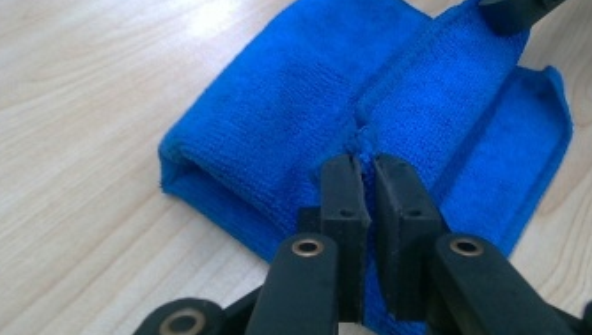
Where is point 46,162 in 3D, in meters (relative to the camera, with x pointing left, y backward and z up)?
(0.109, -0.177, 0.002)

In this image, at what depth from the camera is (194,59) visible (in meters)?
0.21

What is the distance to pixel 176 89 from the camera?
0.645 feet

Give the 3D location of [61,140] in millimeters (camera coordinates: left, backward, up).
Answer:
(107, -183, 12)

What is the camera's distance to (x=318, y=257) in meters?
0.07

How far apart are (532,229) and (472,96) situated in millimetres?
58

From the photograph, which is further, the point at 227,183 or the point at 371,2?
the point at 371,2

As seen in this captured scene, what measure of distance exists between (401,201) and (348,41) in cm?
12.1

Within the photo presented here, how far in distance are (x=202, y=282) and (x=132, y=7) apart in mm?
176

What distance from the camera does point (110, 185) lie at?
0.17 m

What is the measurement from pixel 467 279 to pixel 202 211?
0.379ft

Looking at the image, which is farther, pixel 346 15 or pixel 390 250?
pixel 346 15

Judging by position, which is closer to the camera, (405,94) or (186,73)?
(405,94)

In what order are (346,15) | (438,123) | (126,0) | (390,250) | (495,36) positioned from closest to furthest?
(390,250), (438,123), (495,36), (346,15), (126,0)

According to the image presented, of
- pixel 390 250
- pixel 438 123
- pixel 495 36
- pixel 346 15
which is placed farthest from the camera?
pixel 346 15

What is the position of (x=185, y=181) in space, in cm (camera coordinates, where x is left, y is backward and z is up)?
(4.4, -15.7, -0.6)

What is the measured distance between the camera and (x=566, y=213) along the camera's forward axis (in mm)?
149

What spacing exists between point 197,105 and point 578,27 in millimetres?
216

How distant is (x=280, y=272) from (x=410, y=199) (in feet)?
0.10

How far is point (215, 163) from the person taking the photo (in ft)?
0.44

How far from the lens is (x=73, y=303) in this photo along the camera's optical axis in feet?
0.47

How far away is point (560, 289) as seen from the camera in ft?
0.44

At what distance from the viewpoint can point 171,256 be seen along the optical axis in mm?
150
